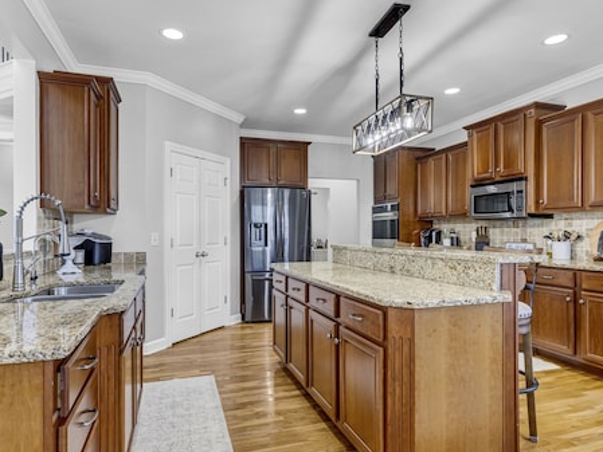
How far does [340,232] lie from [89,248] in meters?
5.17

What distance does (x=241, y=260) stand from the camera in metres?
5.21

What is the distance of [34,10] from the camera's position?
258 cm

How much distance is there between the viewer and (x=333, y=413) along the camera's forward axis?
2.25 metres

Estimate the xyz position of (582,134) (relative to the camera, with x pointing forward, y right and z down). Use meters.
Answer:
(3.62, 2.45, -0.79)

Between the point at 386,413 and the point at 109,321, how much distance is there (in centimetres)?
122

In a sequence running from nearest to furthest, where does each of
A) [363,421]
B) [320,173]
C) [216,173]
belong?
[363,421], [216,173], [320,173]

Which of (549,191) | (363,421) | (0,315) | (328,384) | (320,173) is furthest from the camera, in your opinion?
(320,173)

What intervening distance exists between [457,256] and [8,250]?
294cm

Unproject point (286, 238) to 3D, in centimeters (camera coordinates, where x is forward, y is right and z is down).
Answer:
(528, -20, 17)

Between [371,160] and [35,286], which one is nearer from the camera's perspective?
[35,286]

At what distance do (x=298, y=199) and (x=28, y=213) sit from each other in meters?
3.26

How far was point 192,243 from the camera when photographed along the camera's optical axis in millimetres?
4478

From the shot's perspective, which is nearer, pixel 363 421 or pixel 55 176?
pixel 363 421

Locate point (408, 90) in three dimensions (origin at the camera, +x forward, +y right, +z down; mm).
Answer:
(4296, 1119, -1414)

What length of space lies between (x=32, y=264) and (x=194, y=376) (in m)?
1.56

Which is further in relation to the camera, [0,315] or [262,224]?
[262,224]

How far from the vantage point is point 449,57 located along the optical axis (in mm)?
3503

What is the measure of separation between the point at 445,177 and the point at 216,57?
3330mm

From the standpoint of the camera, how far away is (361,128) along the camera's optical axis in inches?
132

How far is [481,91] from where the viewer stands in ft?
14.6

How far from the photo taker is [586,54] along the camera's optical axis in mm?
3516

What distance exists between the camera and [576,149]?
366 cm
